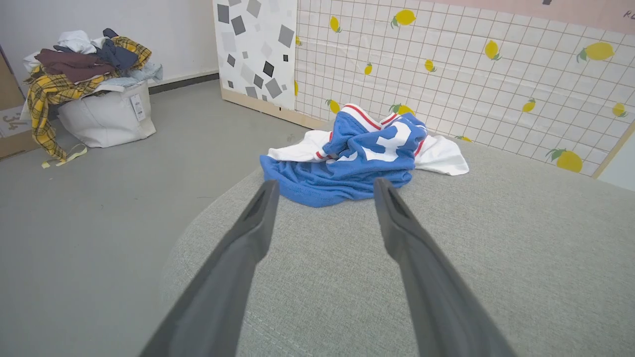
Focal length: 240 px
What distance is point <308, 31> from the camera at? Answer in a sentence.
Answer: It's roughly 1067 millimetres from the lens.
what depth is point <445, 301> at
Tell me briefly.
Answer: Around 57 millimetres.
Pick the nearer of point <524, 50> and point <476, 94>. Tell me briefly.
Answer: Going with point <524, 50>.
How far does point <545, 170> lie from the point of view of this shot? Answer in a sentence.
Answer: Point <545, 170> sits about 416 millimetres away.
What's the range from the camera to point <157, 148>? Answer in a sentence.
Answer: The depth is 1093 millimetres.
